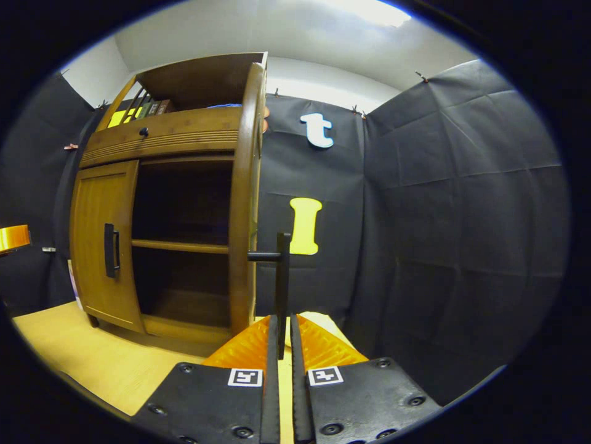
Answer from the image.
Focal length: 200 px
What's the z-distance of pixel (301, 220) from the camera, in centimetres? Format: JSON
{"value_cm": 101.5}
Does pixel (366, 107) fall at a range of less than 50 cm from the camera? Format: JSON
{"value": false}
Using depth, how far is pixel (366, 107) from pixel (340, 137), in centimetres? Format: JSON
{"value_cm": 48.7}
